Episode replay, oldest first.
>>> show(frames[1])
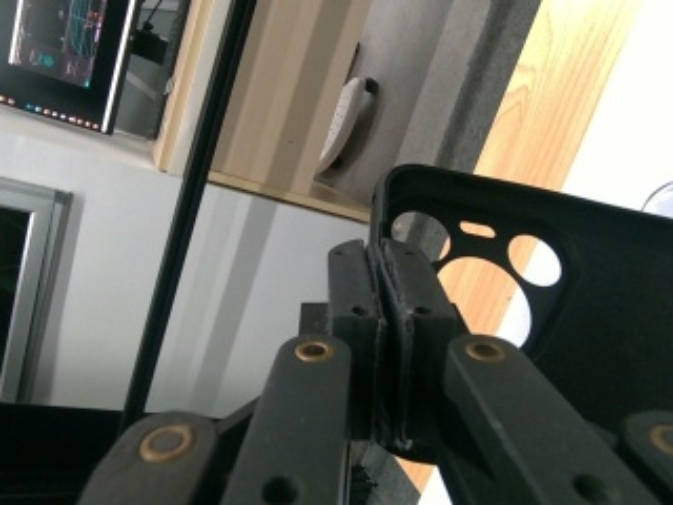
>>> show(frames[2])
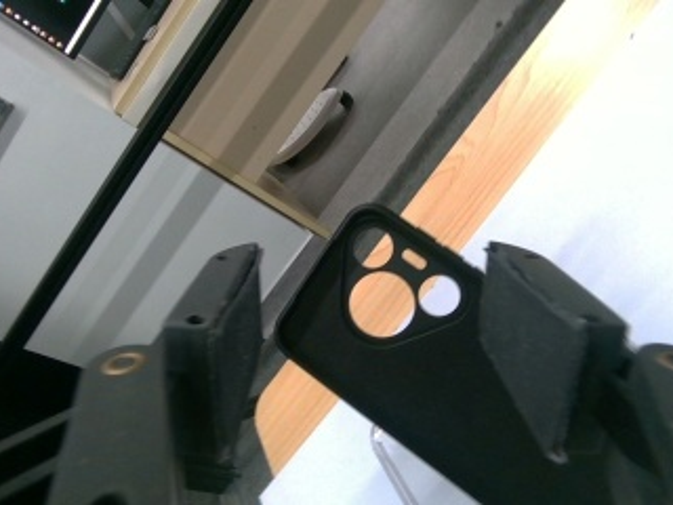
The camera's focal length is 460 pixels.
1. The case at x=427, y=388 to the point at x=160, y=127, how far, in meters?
The distance is about 0.82 m.
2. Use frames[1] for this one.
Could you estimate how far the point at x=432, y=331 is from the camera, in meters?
Its depth is about 0.08 m.
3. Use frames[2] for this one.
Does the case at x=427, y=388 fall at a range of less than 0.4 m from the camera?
Yes.
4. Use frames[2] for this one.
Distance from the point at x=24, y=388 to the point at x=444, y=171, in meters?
That's roughly 1.07 m.
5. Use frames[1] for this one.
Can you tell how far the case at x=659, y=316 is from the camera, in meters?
The case at x=659, y=316 sits about 0.14 m away.
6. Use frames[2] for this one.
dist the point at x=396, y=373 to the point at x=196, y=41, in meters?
About 0.83 m, straight-line.
